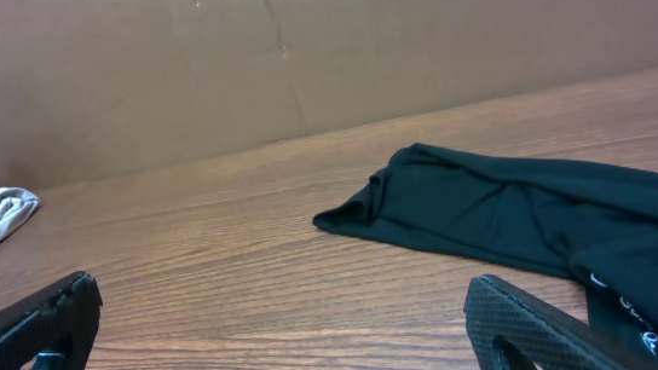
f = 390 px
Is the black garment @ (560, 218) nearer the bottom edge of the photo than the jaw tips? no
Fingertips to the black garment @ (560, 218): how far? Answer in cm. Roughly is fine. around 31 cm
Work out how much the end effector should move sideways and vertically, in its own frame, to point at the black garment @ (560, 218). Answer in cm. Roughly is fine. right by 22 cm, down by 11 cm
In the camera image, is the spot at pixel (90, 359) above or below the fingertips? below
